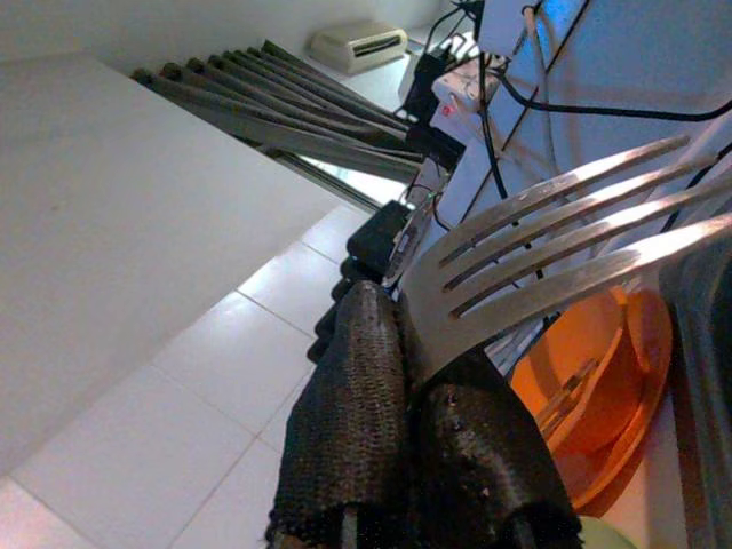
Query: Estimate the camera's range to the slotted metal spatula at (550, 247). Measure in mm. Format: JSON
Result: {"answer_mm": 77}
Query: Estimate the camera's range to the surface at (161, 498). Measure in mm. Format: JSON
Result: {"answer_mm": 806}
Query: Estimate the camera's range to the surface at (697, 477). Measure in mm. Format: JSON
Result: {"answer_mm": 264}
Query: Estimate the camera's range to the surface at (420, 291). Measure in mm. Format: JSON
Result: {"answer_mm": 83}
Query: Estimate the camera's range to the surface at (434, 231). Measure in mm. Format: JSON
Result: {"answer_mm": 597}
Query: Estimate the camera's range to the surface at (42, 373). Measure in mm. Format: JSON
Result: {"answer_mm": 888}
